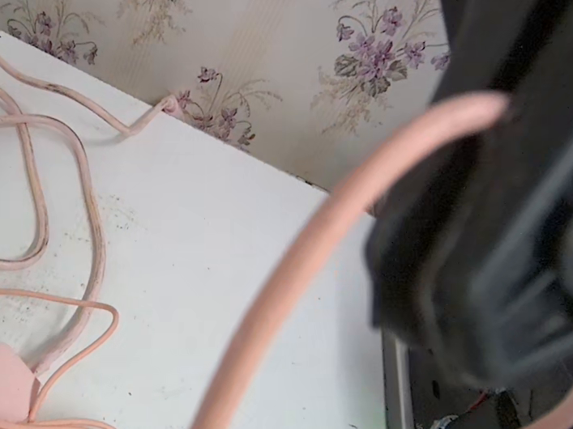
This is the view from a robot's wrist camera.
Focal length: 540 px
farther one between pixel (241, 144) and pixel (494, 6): Pixel (241, 144).
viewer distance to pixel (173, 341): 385 millimeters.
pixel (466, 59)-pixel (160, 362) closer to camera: Pixel (466, 59).
